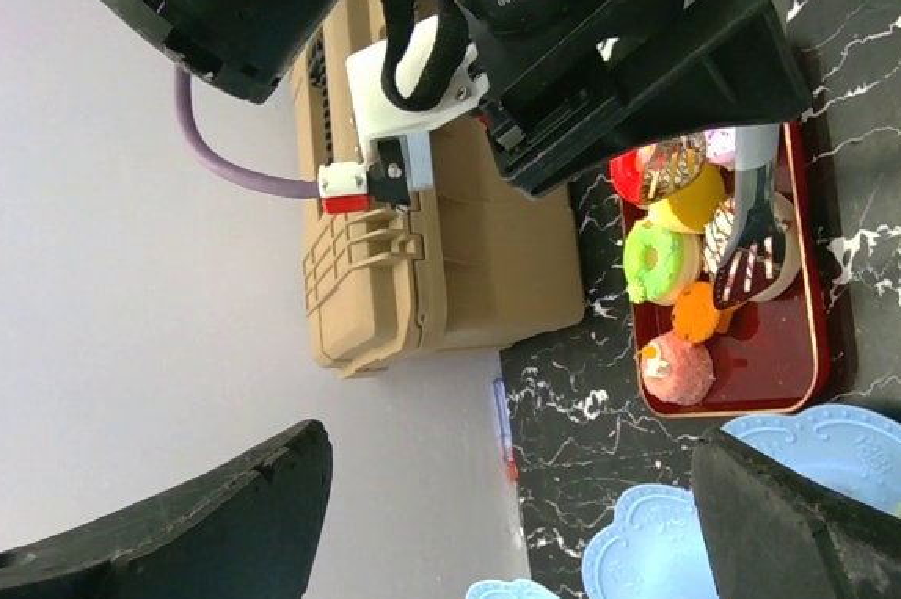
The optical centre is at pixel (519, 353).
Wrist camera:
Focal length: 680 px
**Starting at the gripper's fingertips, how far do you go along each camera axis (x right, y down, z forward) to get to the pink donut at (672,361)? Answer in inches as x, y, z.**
(4.4, -0.5, 13.2)

